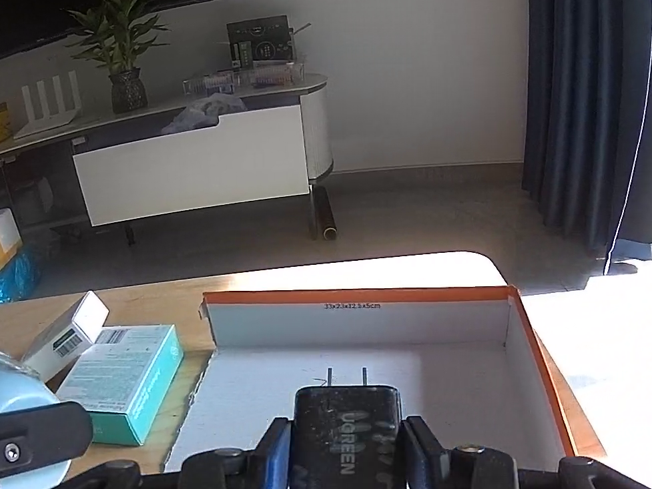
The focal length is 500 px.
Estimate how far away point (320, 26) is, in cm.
131.1
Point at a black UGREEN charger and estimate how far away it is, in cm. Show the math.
Position in the image: (347, 448)
Edge pixels: (293, 455), (402, 455)
Size in pixels = 402 - 293 = 109 px
Actual size ≈ 2.5 cm
Depth = focal length * actual size / size in pixels = 500 * 2.5 / 109 = 11.5 cm
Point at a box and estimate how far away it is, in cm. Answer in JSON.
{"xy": [495, 382], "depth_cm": 31.1}
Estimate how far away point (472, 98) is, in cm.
145.8
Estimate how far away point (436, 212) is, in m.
1.46
